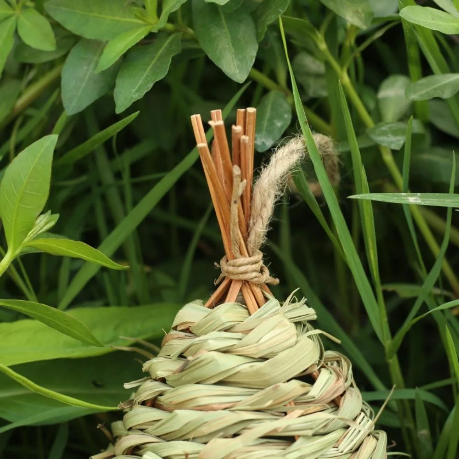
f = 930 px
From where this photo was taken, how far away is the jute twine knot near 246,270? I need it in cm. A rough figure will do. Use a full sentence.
Looking through the camera, the jute twine knot near 246,270 is about 36 cm away.
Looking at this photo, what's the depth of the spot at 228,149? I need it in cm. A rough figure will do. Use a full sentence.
The camera depth at the spot at 228,149 is 35 cm.
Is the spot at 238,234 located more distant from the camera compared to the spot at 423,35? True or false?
false
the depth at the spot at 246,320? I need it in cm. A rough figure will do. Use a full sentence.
Looking through the camera, the spot at 246,320 is about 35 cm away.
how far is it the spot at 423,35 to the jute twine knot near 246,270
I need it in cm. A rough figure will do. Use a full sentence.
Between the spot at 423,35 and the jute twine knot near 246,270, the distance is 15 cm.
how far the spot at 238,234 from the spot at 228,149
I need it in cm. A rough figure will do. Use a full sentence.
A straight line from the spot at 238,234 to the spot at 228,149 would be 3 cm long.
